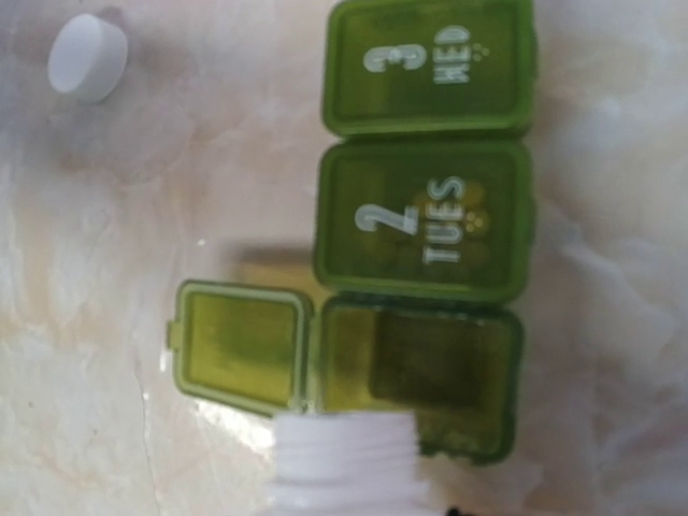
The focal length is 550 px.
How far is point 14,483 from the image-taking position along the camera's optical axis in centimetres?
19.0

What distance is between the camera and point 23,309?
19.1cm

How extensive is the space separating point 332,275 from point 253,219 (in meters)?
0.05

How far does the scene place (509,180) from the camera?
0.292ft

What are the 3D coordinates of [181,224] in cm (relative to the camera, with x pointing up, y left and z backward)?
(1.0, 4.6, -15.6)

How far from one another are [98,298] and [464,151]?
0.13 meters

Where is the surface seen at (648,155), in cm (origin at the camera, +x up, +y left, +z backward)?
(2.1, -6.3, -10.2)

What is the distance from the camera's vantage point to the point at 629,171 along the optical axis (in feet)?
0.34

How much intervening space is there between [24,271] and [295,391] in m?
0.14

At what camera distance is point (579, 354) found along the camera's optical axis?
0.347ft

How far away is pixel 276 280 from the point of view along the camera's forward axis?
0.14m

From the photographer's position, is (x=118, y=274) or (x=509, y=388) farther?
(x=118, y=274)

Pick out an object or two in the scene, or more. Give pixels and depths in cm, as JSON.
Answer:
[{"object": "white cap", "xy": [88, 56], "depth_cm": 16.4}]

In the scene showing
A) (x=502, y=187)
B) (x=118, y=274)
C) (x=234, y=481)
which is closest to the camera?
(x=502, y=187)

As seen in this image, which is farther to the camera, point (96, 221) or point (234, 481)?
point (96, 221)

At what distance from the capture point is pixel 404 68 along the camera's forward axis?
9.8 cm

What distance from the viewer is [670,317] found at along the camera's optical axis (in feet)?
0.32

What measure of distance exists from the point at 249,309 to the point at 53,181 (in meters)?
0.11
